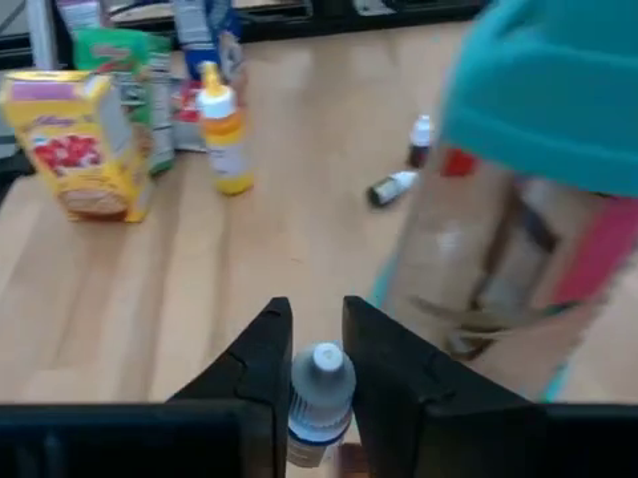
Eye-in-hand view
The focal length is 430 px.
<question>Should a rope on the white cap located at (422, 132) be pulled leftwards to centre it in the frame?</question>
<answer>Yes</answer>
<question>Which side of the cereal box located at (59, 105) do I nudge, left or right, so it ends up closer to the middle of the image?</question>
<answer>Left</answer>
